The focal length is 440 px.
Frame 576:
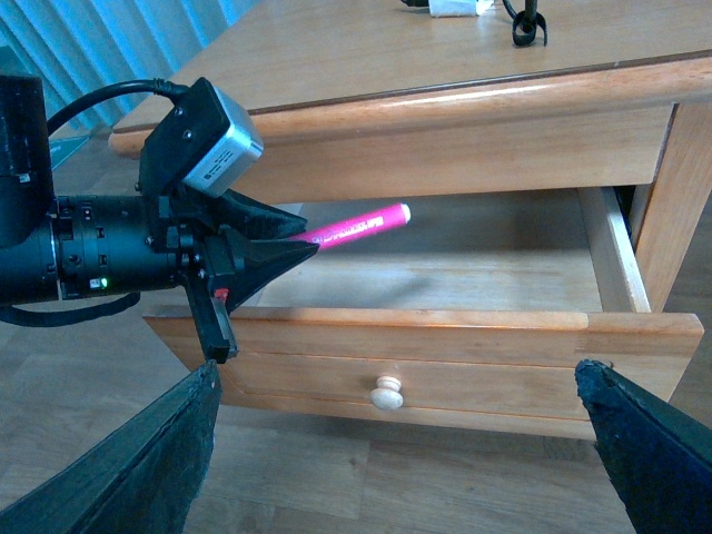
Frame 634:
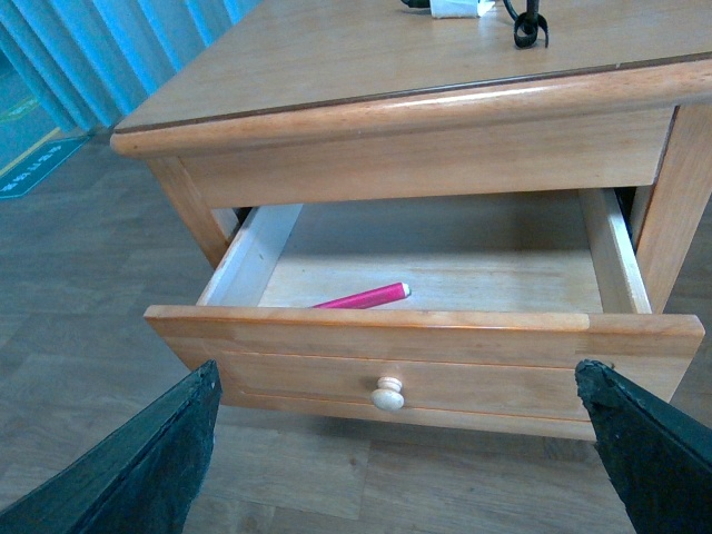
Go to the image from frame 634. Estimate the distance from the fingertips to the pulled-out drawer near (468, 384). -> About 23.0 centimetres
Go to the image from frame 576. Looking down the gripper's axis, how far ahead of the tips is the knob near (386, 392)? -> About 15.3 centimetres
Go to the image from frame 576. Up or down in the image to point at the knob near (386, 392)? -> Down
